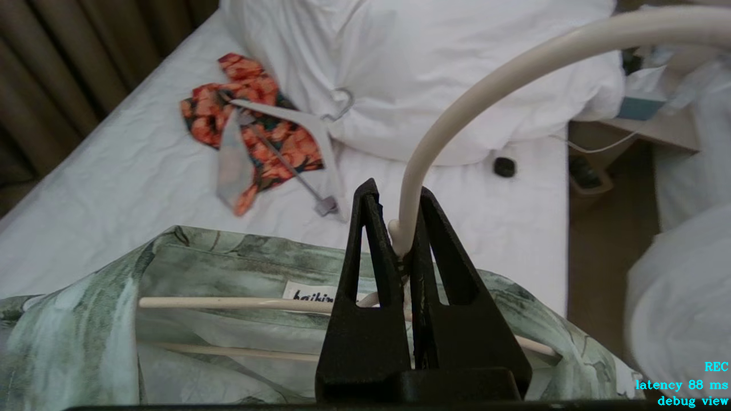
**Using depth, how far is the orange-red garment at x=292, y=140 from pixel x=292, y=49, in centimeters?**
22.9

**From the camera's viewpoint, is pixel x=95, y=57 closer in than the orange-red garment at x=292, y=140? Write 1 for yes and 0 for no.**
0

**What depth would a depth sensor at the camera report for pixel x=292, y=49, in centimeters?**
92.2

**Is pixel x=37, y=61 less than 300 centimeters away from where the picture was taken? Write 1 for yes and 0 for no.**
1

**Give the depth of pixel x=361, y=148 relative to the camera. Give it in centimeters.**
91.8

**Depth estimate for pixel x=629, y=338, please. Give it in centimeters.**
98.0

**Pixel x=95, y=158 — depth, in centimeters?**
86.1

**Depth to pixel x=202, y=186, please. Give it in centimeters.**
85.5

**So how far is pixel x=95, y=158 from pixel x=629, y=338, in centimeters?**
142.6

